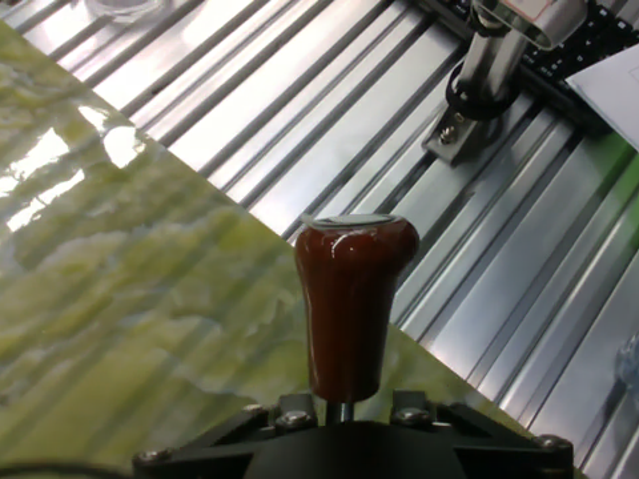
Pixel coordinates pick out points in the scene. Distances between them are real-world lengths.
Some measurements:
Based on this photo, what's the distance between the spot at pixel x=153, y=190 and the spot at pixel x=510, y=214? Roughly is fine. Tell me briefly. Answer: Just about 0.26 metres.
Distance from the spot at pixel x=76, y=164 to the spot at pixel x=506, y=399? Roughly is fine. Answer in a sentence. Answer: They're about 0.34 metres apart.
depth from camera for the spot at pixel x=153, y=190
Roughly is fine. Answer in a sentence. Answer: That's 0.44 metres.
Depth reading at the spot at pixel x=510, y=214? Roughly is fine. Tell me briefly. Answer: Roughly 0.44 metres from the viewpoint.
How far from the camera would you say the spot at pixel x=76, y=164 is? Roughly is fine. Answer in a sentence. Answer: The spot at pixel x=76, y=164 sits about 0.45 metres away.
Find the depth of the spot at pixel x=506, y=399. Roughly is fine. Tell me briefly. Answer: 0.39 metres or so.
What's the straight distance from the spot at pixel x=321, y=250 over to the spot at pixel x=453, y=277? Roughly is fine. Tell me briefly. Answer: Close to 0.23 metres.
